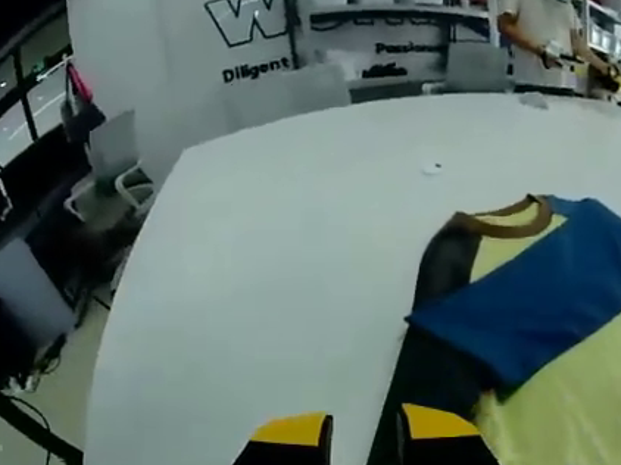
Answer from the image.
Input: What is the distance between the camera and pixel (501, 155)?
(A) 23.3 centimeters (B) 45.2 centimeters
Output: B
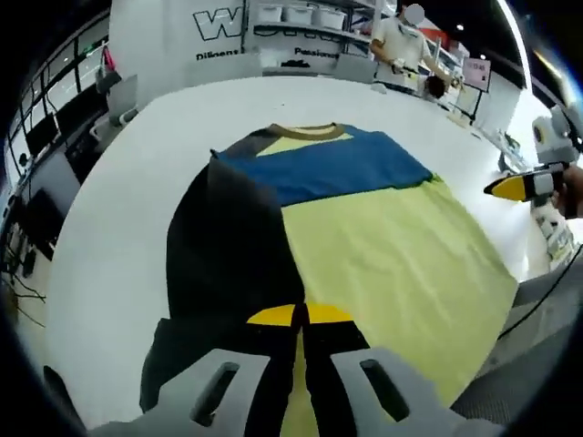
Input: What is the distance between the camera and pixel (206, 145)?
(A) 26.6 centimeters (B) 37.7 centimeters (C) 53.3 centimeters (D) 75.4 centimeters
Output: A
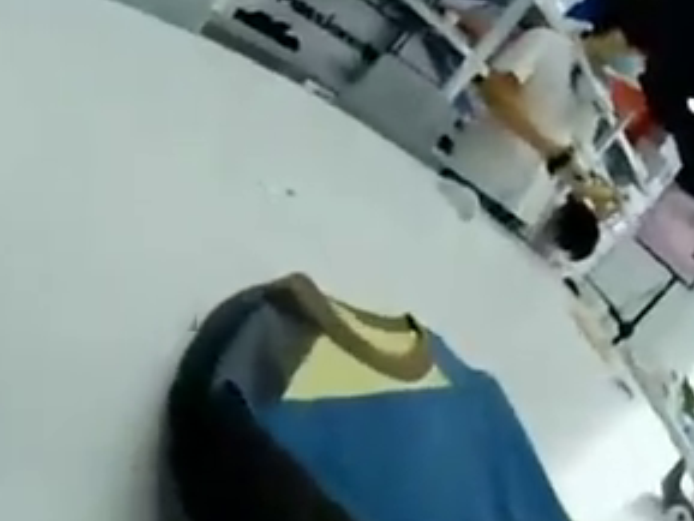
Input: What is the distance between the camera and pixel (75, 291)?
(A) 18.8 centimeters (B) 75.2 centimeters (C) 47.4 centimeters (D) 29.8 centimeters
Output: A
